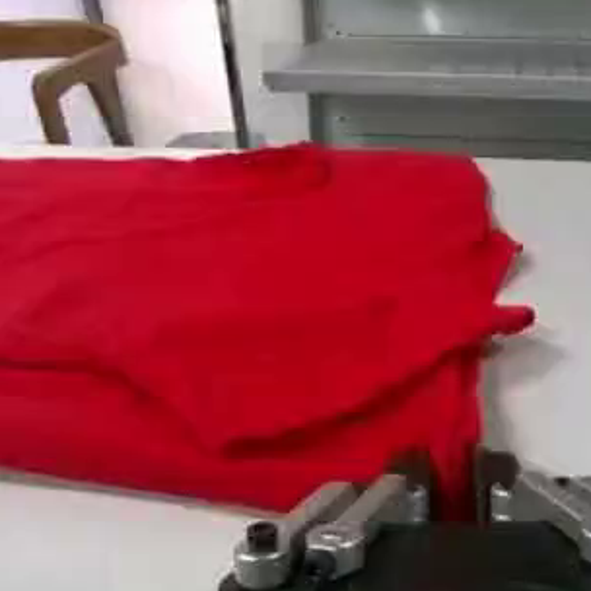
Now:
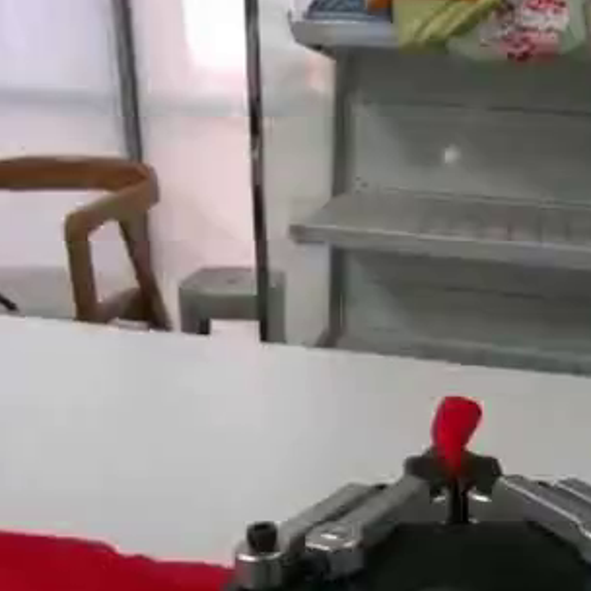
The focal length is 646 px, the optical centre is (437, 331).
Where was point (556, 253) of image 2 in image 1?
[537, 85]
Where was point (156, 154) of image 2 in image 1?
[118, 15]
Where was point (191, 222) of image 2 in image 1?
[165, 88]
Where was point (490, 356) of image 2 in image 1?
hidden
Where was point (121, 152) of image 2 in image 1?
[81, 15]
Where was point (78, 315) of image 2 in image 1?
hidden
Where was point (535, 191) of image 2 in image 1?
[516, 28]
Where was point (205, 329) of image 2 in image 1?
hidden
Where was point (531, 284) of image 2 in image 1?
[515, 129]
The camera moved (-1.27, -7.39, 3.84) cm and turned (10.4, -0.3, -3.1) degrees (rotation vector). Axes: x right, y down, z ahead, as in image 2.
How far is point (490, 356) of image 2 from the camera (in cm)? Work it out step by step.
Same point in image 1: hidden, so can't triangulate
Estimated depth ≈ 159.7 cm
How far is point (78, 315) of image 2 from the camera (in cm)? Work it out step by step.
Same point in image 1: hidden, so can't triangulate
Estimated depth ≈ 135.7 cm
